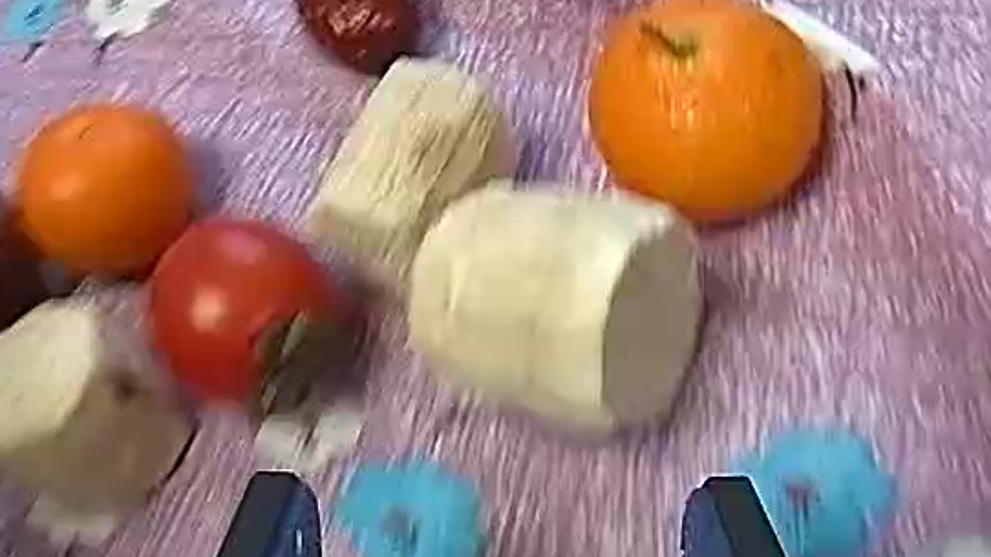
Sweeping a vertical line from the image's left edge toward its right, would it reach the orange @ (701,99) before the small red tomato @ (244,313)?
No

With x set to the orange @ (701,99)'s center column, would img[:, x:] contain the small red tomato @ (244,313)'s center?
No

